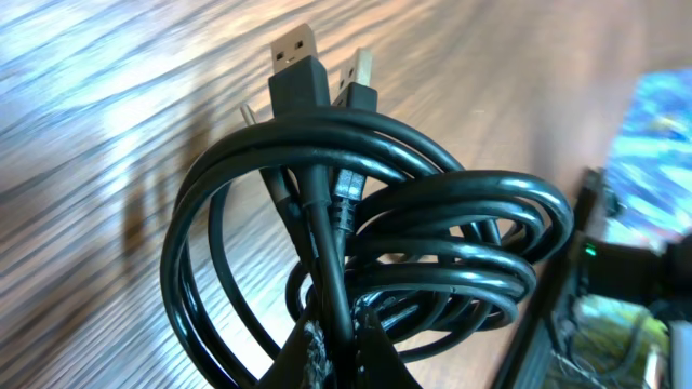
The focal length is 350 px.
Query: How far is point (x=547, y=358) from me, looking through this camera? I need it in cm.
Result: 37.0 cm.
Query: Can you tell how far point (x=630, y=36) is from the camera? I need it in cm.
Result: 58.8 cm.
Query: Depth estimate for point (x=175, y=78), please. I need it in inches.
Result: 5.2 in.
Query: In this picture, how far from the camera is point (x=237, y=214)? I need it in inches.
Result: 6.0 in.
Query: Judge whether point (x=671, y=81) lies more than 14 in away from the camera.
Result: Yep.
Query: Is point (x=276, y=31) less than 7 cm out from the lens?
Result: Nope.
